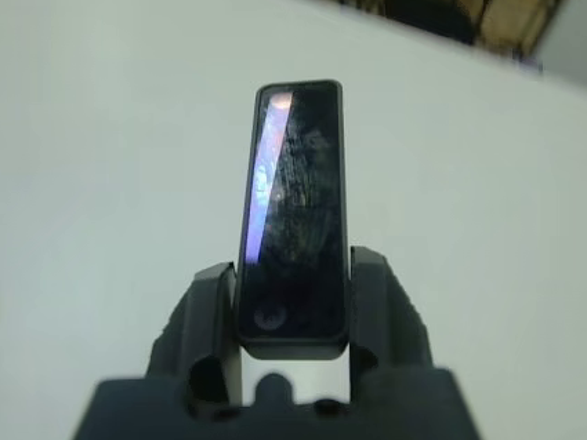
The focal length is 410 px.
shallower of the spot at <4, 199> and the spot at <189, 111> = The spot at <4, 199>
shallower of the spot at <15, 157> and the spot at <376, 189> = The spot at <15, 157>
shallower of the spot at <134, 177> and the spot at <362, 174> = The spot at <134, 177>
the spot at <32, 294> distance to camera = 15.9 cm
